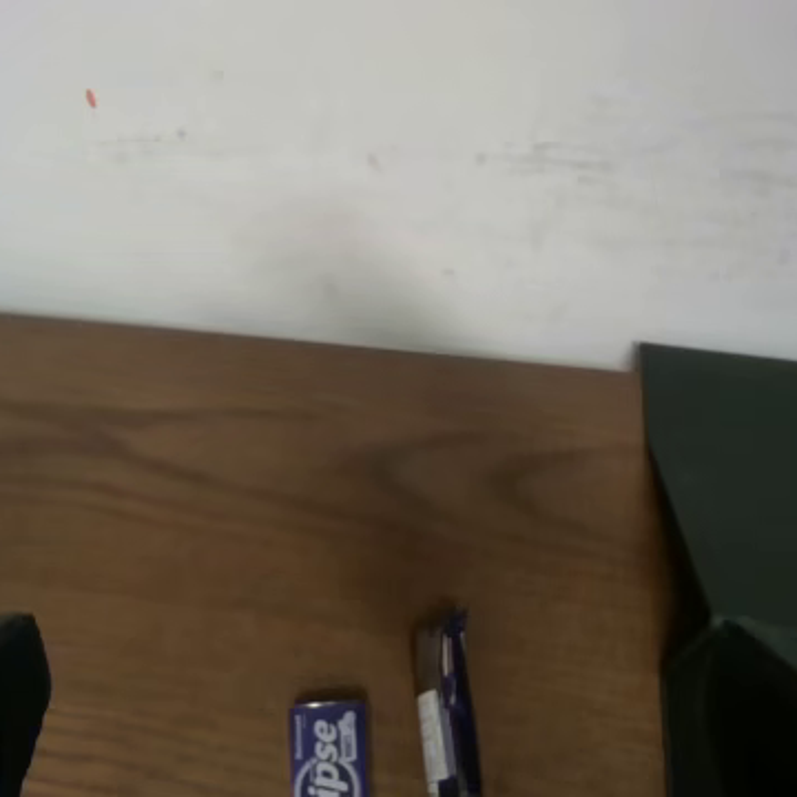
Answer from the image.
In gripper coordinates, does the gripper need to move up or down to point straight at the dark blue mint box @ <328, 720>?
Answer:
Down.
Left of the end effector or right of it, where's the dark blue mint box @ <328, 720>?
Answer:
Left.
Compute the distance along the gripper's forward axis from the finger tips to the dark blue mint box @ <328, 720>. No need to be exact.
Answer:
18 cm.
